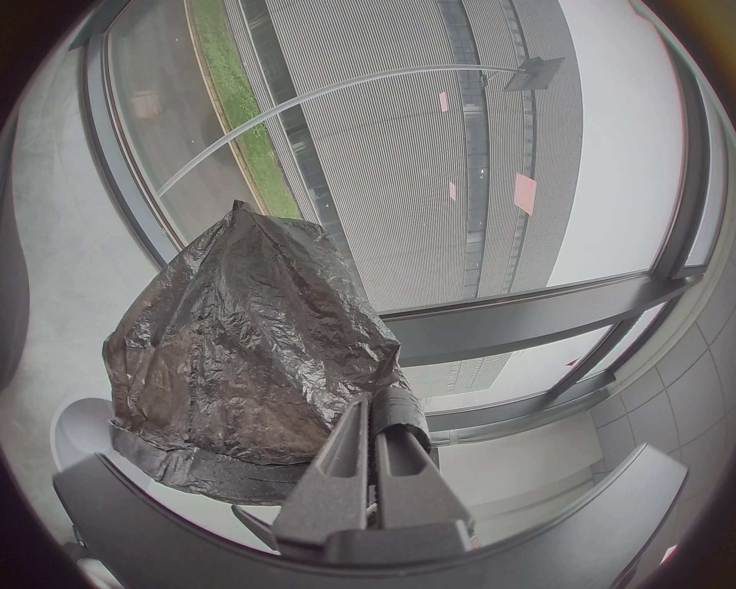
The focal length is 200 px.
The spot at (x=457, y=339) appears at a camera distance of 0.55 m.
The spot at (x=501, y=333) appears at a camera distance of 0.53 m.
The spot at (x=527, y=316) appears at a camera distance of 0.55 m.
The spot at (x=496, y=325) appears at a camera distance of 0.55 m.
